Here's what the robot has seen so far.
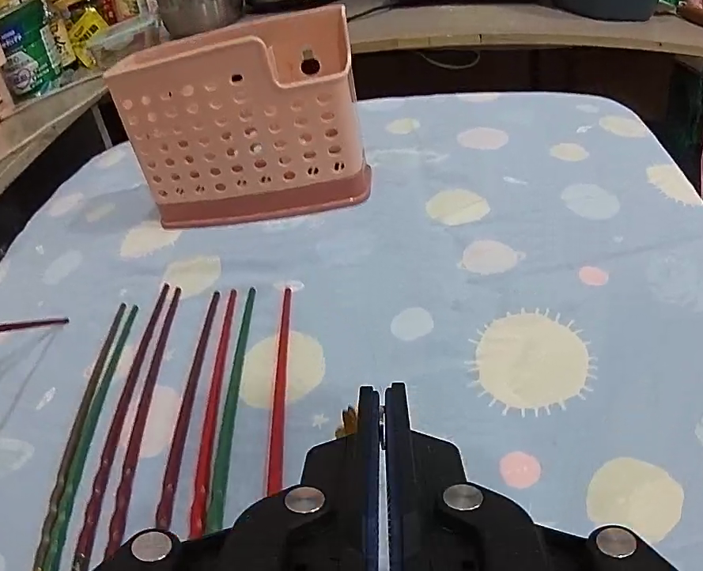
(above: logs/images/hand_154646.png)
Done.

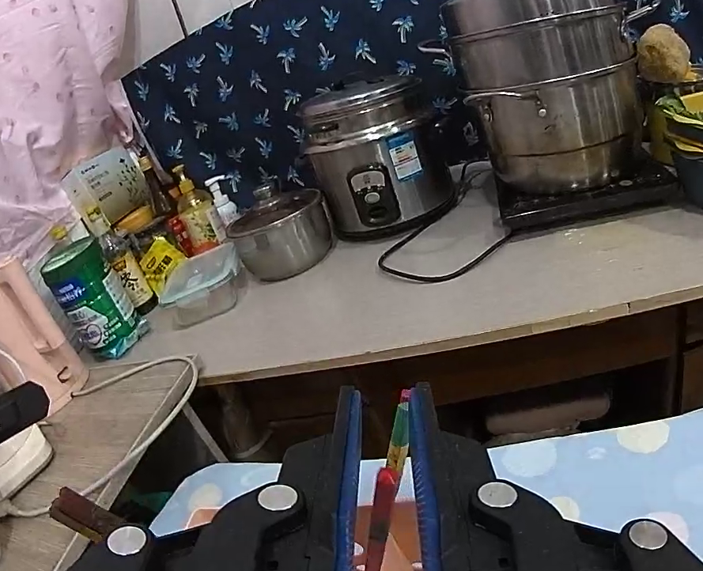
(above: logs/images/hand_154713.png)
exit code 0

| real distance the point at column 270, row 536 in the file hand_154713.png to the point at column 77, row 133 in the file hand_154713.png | 118 cm |
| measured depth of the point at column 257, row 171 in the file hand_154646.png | 36 cm |
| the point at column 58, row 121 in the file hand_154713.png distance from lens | 91 cm |
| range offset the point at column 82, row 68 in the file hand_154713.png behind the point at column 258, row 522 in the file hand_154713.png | 85 cm |
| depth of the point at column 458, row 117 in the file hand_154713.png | 99 cm |
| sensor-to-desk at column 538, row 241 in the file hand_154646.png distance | 31 cm |
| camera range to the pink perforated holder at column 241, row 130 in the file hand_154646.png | 34 cm |
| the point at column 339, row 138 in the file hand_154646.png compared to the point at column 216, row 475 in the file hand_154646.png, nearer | the point at column 216, row 475 in the file hand_154646.png |
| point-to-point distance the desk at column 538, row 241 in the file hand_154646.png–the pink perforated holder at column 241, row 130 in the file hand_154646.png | 22 cm |
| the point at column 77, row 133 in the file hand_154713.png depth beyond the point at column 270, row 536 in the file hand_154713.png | 91 cm |
